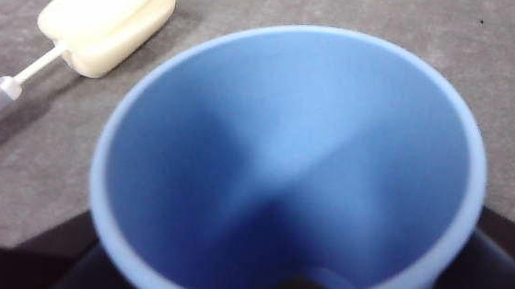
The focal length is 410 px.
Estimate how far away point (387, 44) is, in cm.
10.8
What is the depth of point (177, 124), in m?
0.11
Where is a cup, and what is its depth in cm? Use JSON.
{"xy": [277, 155], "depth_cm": 13.7}
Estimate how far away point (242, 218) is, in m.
0.14
